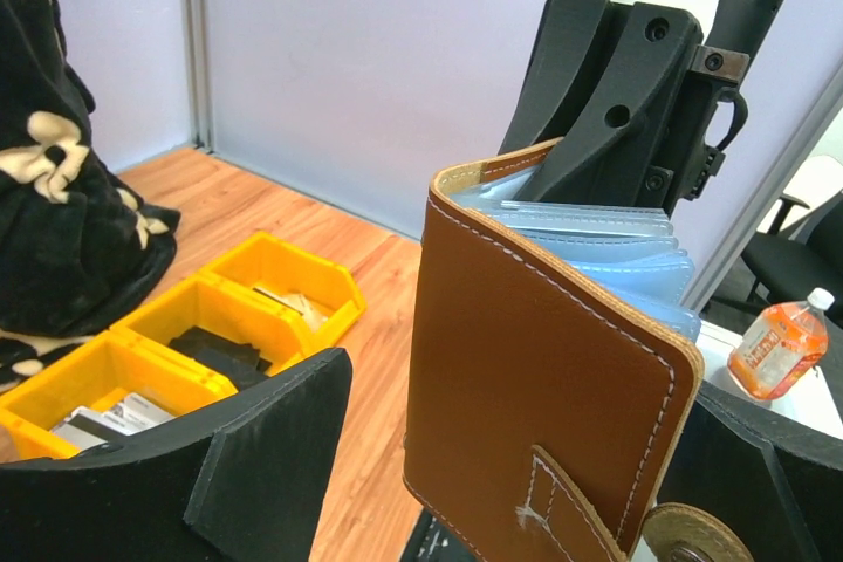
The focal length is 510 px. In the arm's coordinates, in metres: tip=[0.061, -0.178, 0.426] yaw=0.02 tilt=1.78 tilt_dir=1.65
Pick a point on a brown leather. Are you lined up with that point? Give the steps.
Brown leather: at (555, 379)
Spot straight below the gripper: (484, 349)
Gap right in the image ~ 0.007 m
Gap up in the image ~ -0.038 m
Image right, in the arm's axes = (cos(yaw), sin(yaw)) = (cos(0.02), sin(0.02)) = (1.000, 0.020)
Image up, in the arm's axes = (-sin(yaw), cos(yaw)) = (-0.020, 1.000)
Move = gap right * image right + gap up * image up = 0.007 * (1.000, 0.020) + (-0.038) * (-0.020, 1.000) = (0.008, -0.038) m
New position = tip + move = (0.061, -0.178) + (0.008, -0.038) = (0.069, -0.216) m
Distance to move = sqrt(0.008**2 + (-0.038)**2) = 0.039 m
Lined up (within 0.02 m)? 0.039 >= 0.02, so no
